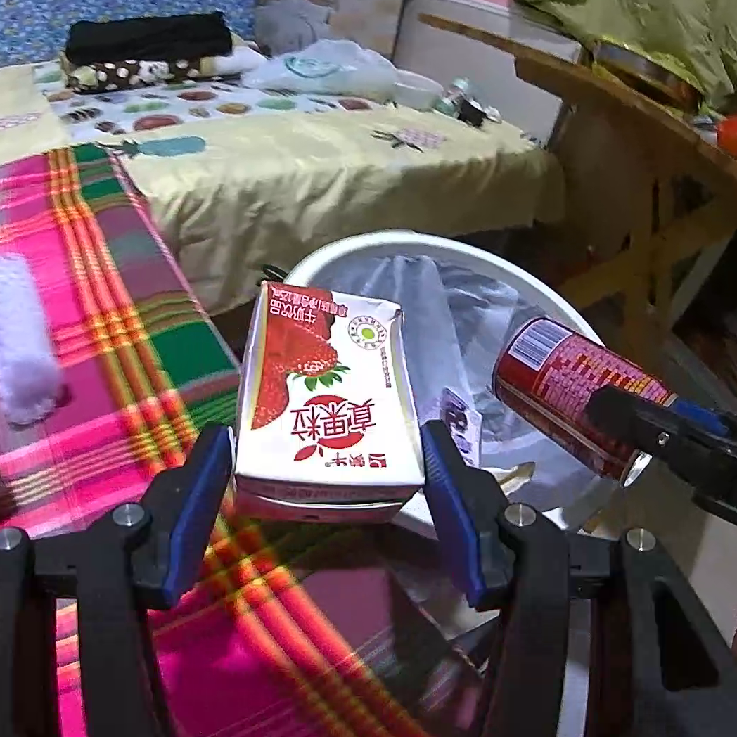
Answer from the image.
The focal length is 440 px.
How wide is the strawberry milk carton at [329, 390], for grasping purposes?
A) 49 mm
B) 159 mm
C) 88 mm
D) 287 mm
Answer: A)
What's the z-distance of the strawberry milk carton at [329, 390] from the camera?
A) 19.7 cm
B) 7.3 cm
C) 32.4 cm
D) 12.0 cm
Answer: D)
